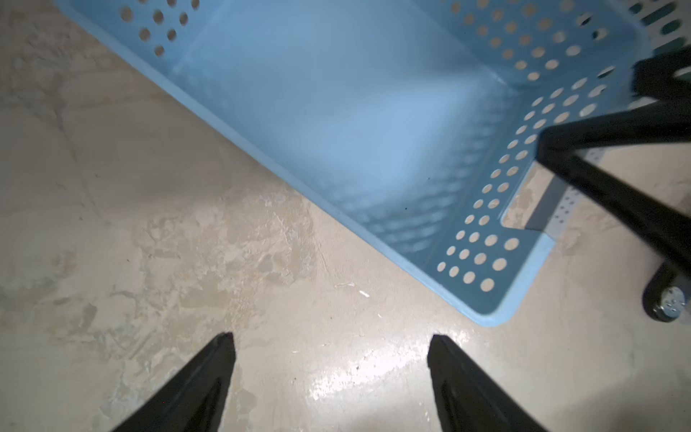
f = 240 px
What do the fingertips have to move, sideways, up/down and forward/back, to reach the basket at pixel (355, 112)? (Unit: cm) Right by 1.8 cm, up by 6.4 cm, forward by 16.2 cm
